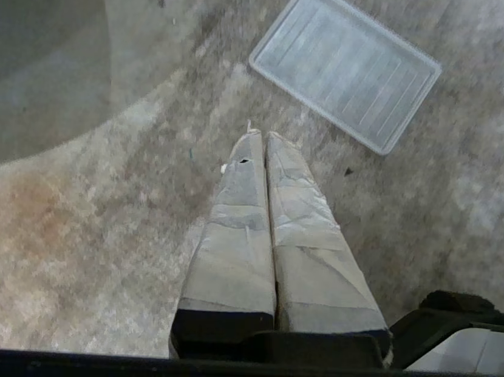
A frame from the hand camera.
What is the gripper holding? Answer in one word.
Nothing
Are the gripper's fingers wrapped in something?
Yes, they are wrapped in a pale, tape-like covering.
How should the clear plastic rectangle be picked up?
Grip it gently by its raised edge so the thin plastic doesn't bend or crack.
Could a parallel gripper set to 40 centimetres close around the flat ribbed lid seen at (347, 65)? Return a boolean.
true
